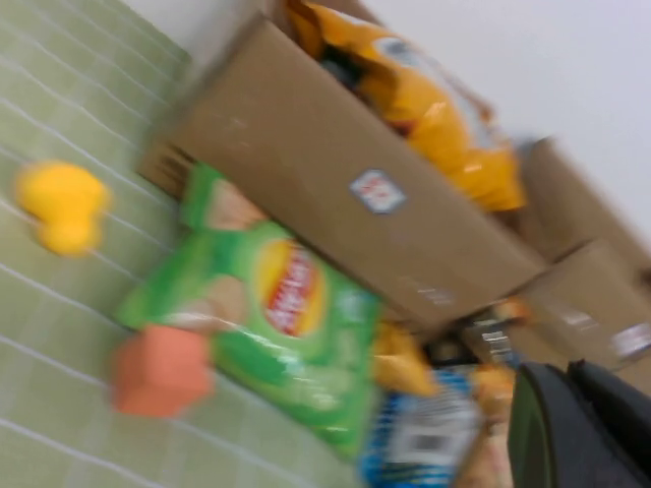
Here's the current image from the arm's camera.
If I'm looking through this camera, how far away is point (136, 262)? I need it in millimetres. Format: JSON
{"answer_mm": 389}
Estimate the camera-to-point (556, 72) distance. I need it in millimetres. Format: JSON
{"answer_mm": 604}
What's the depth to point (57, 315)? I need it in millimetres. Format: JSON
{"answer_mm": 324}
